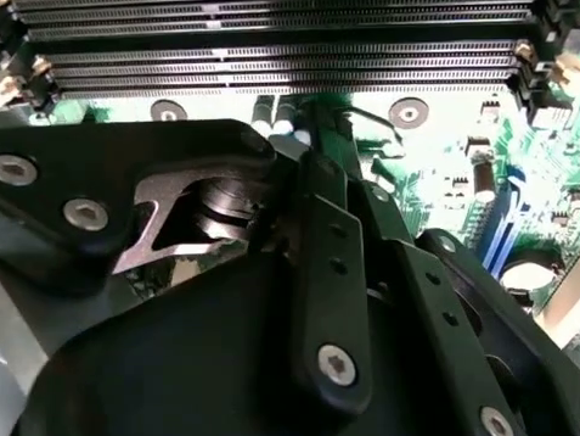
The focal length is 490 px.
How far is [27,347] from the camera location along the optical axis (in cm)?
7.0

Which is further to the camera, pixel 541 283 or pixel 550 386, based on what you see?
pixel 541 283

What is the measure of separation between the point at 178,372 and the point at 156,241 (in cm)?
4.9

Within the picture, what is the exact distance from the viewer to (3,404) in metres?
0.159

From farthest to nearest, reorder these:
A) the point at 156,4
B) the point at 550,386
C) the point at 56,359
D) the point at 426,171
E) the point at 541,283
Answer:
the point at 541,283 > the point at 426,171 > the point at 156,4 > the point at 550,386 > the point at 56,359

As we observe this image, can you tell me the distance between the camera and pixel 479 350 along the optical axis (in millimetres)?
87

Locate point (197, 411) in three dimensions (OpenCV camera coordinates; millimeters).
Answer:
(-12, 25, 62)

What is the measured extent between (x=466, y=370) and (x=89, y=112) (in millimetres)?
134

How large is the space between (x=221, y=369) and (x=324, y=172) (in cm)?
6.9

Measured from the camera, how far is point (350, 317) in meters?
0.079

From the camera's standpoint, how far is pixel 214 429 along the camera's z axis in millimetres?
61

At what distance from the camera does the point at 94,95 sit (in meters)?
0.140

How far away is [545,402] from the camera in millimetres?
95

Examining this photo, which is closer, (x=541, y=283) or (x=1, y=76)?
(x=1, y=76)

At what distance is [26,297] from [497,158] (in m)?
0.139

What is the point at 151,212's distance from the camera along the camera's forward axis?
10.2 centimetres

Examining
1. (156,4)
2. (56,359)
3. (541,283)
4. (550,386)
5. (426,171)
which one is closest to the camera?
(56,359)

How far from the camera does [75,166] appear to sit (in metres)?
0.085

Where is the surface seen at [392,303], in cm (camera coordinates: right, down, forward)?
(2.1, 1.8, 10.0)

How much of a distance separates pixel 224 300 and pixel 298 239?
0.84 inches

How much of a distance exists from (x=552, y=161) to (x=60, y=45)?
0.151 metres

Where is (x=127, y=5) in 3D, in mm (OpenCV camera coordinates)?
(-41, -53, 118)

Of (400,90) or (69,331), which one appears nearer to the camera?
(69,331)
